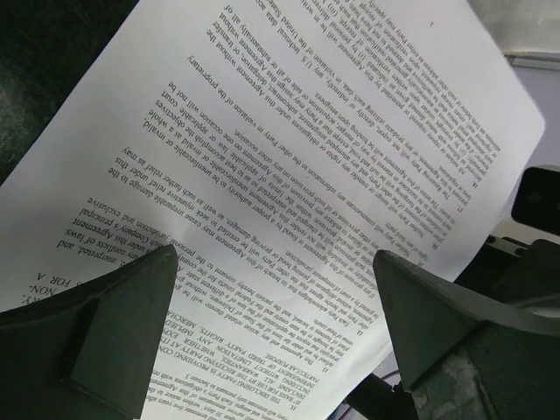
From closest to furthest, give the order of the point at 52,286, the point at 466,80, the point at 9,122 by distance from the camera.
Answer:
1. the point at 9,122
2. the point at 52,286
3. the point at 466,80

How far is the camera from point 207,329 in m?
0.169

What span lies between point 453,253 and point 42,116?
0.715 ft

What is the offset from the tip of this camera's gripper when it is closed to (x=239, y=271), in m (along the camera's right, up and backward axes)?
(-0.018, -0.009, -0.014)

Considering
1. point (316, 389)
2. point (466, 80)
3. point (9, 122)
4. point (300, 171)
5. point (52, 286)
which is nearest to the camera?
point (9, 122)

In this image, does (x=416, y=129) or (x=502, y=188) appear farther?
(x=502, y=188)

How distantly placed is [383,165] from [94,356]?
0.484ft

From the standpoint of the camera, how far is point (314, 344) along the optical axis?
0.190 meters

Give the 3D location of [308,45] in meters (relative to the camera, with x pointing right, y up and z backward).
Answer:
(0.012, 0.071, -0.144)

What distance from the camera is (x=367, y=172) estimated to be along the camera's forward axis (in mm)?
173

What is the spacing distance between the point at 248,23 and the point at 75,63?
64 millimetres

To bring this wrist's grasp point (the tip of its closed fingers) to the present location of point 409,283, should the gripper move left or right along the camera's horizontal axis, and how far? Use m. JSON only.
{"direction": "right", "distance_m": 0.044}

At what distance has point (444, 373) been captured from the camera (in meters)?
0.088

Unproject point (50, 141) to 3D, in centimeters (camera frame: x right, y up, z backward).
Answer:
(-7.4, 2.3, -10.9)

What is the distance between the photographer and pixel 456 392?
0.082 m

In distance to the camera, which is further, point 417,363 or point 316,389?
point 316,389

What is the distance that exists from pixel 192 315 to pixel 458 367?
119mm

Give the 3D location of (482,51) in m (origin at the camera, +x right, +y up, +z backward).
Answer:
(0.108, 0.087, -0.181)

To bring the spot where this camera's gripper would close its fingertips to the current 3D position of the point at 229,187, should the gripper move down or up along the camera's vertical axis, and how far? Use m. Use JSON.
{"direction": "up", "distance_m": 0.030}

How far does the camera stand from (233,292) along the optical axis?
166mm

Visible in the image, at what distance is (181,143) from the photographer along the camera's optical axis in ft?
0.442

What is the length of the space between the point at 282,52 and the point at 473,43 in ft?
0.361

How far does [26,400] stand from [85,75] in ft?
0.298

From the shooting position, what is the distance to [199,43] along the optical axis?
0.126 m

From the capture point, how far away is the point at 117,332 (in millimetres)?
94

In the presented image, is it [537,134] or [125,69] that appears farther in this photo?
[537,134]

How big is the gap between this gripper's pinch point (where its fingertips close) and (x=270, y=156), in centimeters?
4.5
